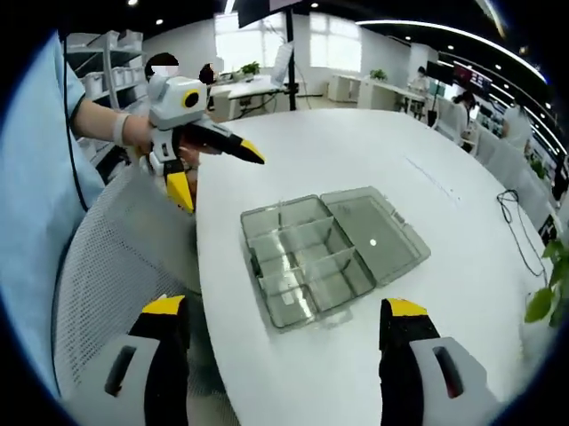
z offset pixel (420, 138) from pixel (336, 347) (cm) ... 43.5
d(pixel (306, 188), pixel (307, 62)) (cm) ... 493.6
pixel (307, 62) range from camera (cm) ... 348.0
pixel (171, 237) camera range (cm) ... 25.7
